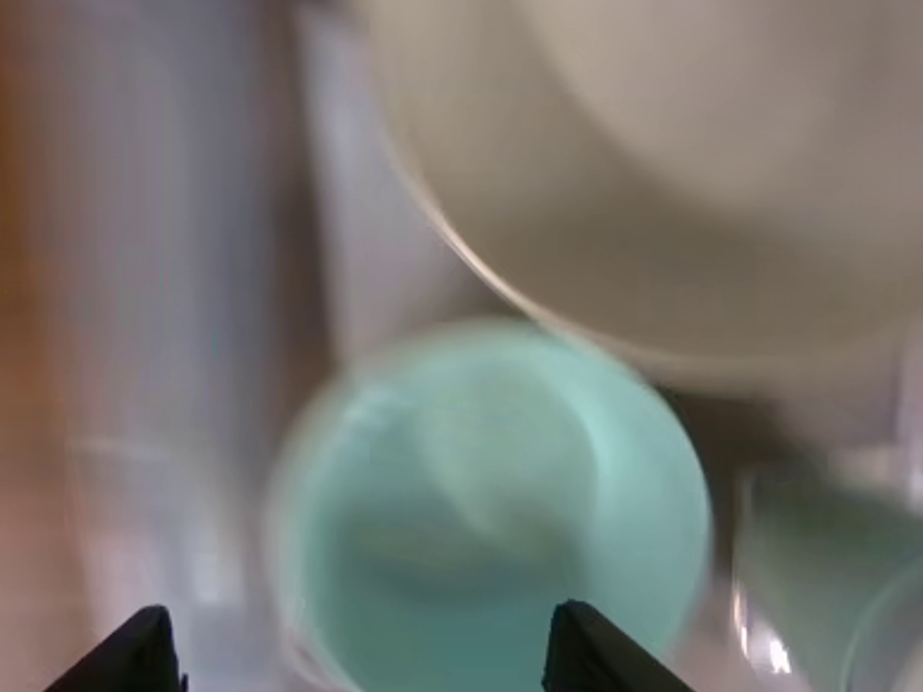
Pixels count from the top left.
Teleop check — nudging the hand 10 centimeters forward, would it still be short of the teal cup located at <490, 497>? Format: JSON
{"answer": true}
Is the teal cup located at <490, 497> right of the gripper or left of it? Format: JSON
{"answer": "right"}
